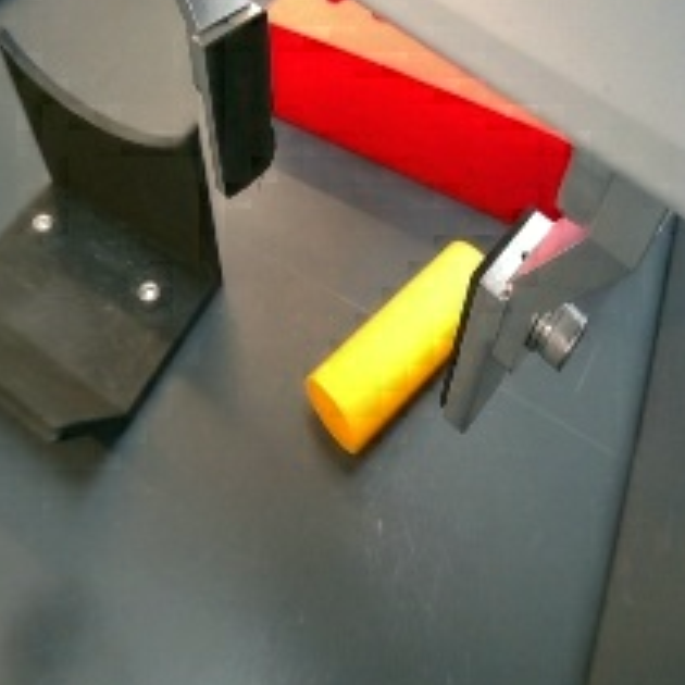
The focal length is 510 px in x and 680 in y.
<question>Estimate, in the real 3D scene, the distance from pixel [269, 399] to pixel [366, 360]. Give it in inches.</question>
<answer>Around 2.0in.</answer>
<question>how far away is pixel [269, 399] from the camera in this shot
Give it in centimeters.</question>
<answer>Around 24.2cm.</answer>
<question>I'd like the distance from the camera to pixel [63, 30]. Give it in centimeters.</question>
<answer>Around 37.6cm.</answer>
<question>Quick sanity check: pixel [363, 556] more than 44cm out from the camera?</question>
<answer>No.</answer>
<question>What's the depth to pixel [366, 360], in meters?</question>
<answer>Around 0.226m.</answer>
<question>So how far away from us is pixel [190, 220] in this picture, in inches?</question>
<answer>Around 9.6in.</answer>
